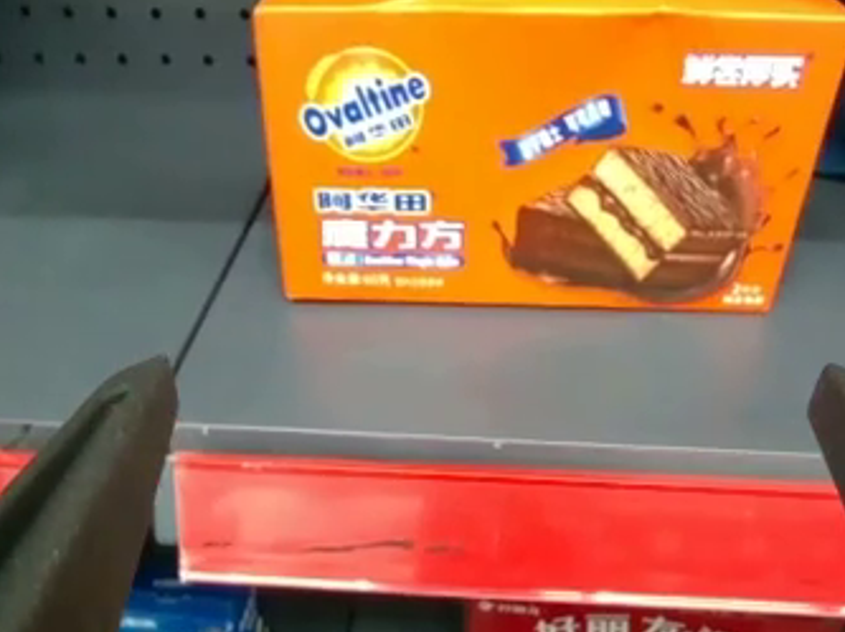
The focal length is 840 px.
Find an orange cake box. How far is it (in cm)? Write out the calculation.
Position in the image: (541, 133)
Endpoints: (267, 134), (817, 147)
Apparent size = √((817 - 267)² + (147 - 134)²) = 550 px
Actual size ≈ 18.1 cm
Depth = focal length · actual size / apparent size = 840 · 18.1 / 550 = 27.6 cm
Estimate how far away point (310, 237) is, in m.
0.295
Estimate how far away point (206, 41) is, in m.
0.466
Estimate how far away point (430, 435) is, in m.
0.252
